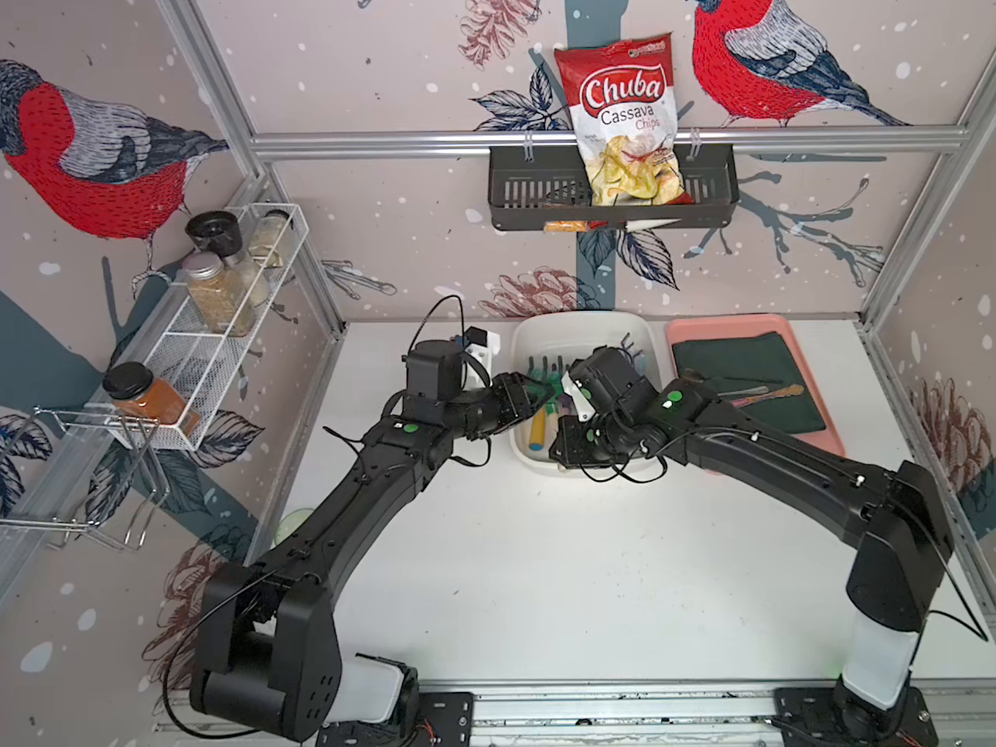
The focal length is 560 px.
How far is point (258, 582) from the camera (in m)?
0.44
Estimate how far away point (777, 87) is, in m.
0.92
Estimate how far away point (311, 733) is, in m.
0.44
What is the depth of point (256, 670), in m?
0.43
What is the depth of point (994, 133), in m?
0.92
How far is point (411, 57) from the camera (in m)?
0.88
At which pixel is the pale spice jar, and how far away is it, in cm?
(270, 237), 86.9 cm
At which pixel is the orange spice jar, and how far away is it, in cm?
(134, 390), 59.9 cm
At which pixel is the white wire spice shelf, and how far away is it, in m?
(165, 389), 0.640 m
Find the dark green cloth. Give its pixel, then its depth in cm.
(749, 357), 115.8 cm
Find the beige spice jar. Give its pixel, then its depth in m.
(217, 291), 0.725 m
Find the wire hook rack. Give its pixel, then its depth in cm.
(105, 473), 68.0 cm
